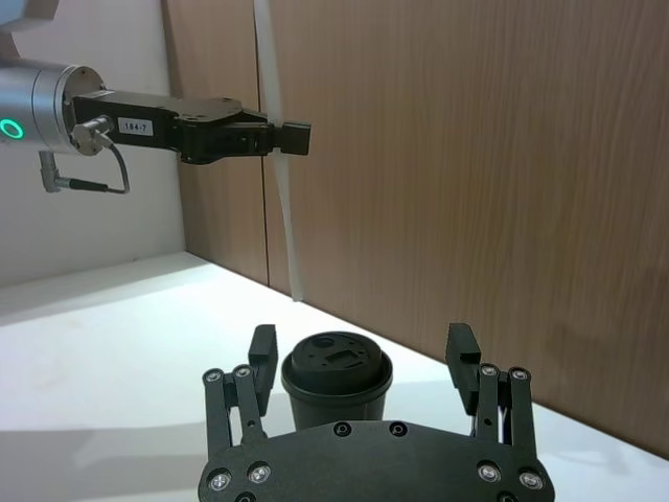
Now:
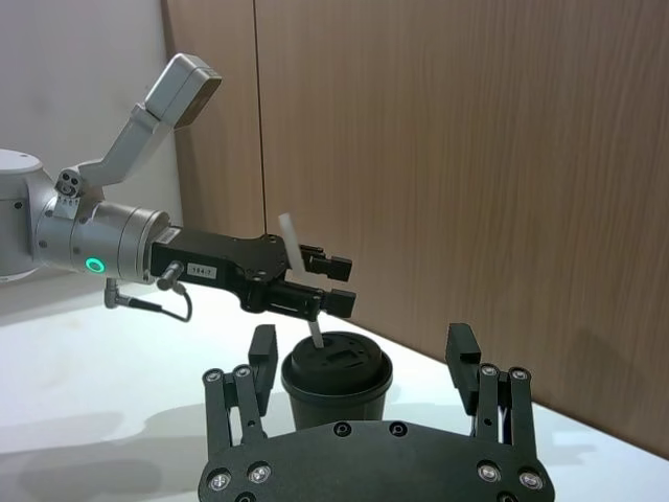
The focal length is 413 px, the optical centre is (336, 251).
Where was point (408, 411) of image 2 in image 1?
[408, 412]
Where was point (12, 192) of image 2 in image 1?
moved
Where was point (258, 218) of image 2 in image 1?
[259, 219]
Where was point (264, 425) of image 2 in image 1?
[264, 425]
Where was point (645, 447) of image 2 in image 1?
[646, 448]
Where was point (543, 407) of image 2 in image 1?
[546, 408]
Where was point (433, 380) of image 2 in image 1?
[434, 381]
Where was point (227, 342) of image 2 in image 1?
[227, 345]
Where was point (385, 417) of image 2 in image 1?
[385, 417]
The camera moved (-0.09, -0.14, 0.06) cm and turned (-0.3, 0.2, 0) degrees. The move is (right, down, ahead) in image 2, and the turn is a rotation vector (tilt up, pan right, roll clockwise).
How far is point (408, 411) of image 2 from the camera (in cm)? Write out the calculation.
Match in image 1: (408, 412)
Lens distortion: small
With the camera's turn undone = (408, 412) rotated by (0.3, -0.2, 0) degrees = (406, 409)
Parallax in x = 406 - 408 = -2 px, too small to triangulate
Depth by eye ≈ 42.3 cm
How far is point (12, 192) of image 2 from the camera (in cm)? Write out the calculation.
Match in image 1: it moved, so can't triangulate
Depth by eye ≈ 27.7 cm
